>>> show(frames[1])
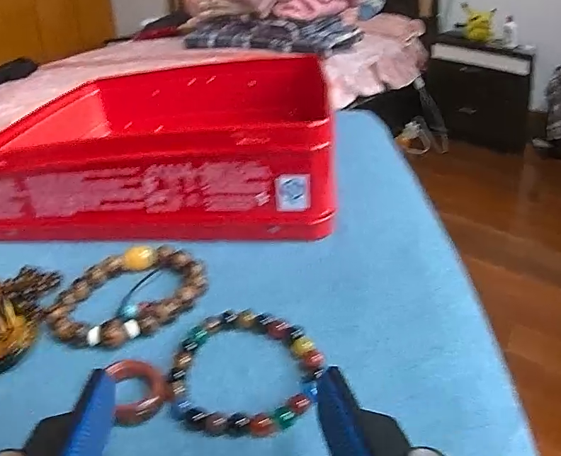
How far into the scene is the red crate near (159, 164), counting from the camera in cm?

22.9

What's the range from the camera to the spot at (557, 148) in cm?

176.9

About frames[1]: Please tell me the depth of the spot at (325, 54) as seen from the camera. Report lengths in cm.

133.0

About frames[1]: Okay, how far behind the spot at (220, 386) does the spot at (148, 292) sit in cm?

5.2

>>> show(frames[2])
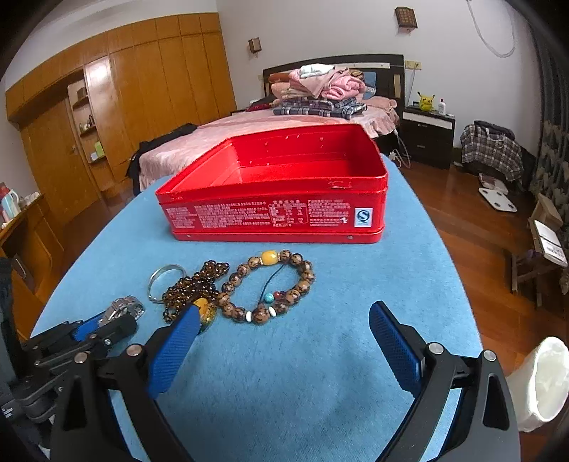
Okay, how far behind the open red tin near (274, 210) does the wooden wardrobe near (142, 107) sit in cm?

194.2

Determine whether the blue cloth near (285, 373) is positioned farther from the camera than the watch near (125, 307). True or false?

False.

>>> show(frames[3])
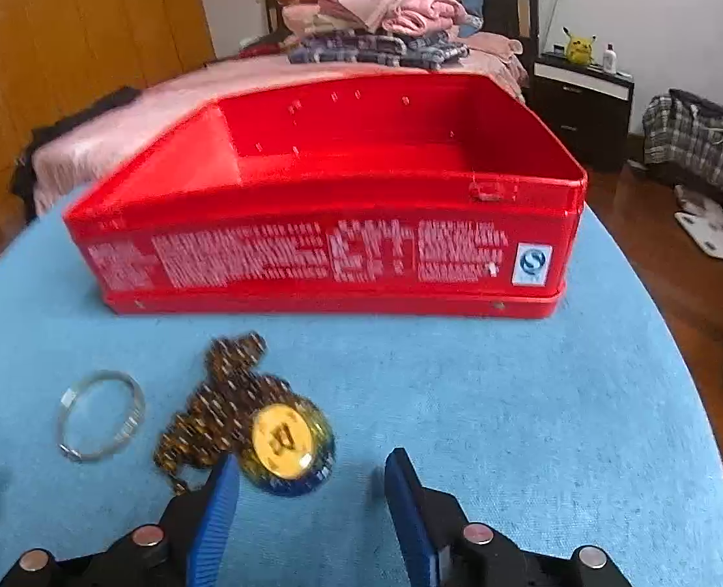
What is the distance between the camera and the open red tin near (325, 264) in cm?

16.7

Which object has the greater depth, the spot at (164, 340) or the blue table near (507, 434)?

spot at (164, 340)

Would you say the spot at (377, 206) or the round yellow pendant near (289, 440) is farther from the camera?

spot at (377, 206)

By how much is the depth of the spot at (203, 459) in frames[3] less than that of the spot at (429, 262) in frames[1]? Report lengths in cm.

10.2

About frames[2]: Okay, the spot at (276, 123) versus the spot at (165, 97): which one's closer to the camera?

spot at (276, 123)

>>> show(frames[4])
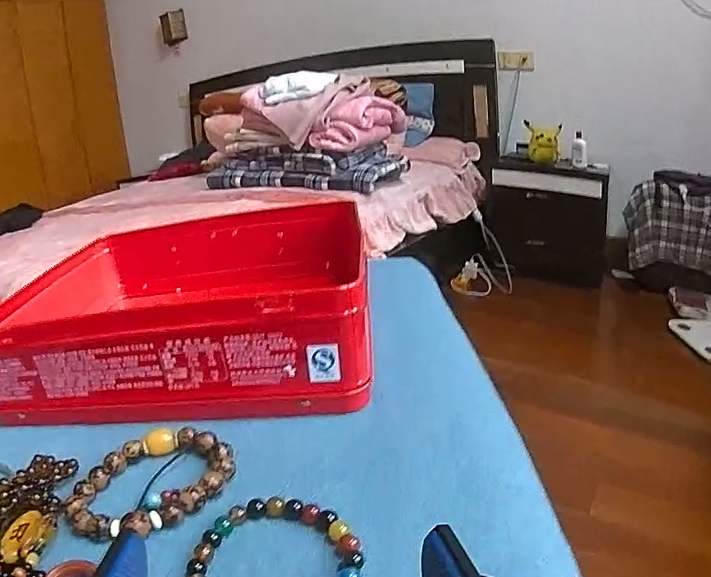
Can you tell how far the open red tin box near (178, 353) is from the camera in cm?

24.2

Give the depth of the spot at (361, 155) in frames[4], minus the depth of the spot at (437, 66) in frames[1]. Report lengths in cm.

-34.9

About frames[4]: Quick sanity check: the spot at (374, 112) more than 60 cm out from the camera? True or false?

True.

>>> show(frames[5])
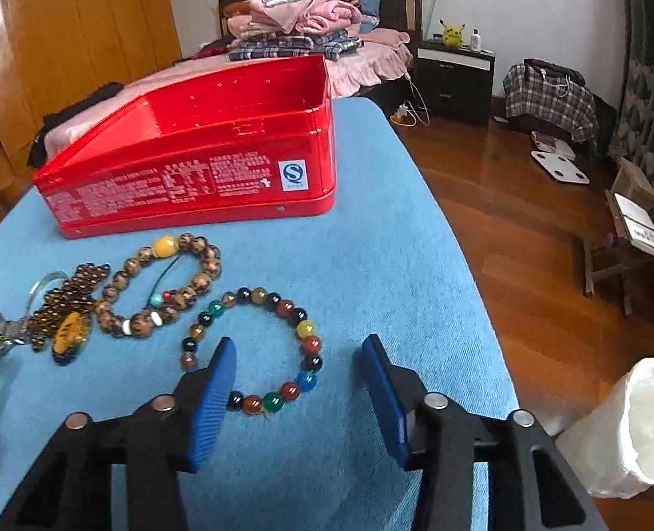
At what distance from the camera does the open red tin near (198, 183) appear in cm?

17.4

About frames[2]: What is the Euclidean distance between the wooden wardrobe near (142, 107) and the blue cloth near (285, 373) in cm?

345.5

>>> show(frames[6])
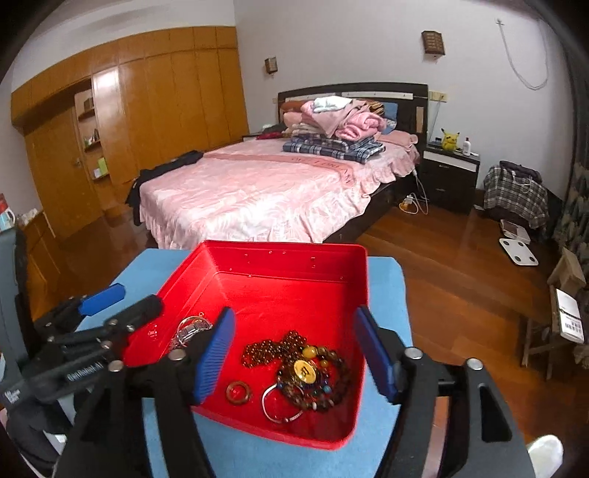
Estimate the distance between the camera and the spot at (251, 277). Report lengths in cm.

35.8

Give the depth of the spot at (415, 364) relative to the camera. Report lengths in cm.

6.7

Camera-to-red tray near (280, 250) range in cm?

31.5

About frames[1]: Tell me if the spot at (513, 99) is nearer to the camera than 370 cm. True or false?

True.

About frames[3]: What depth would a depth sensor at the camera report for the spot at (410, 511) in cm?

7.9

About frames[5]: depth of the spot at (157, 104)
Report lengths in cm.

32.6

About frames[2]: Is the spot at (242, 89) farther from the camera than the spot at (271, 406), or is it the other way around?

spot at (242, 89)

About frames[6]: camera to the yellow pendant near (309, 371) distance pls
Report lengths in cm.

20.8

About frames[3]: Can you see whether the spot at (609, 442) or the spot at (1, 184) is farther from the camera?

spot at (1, 184)

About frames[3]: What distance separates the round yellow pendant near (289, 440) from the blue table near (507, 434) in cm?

7.7

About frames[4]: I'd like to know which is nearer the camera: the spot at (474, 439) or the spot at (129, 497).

spot at (129, 497)

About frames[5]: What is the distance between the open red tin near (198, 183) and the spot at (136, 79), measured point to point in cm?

363.1

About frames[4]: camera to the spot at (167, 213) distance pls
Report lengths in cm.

130.0

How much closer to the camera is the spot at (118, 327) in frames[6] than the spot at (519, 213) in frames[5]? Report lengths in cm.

90.9

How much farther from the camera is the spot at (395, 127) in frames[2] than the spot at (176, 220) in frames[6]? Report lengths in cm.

81.3

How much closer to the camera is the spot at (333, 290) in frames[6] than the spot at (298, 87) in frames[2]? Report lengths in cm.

88.0

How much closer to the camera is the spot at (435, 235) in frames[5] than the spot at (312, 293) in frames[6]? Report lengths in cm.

14.0

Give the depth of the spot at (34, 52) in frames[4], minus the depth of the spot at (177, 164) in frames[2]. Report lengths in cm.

195.9

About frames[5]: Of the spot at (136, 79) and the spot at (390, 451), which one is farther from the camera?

spot at (136, 79)

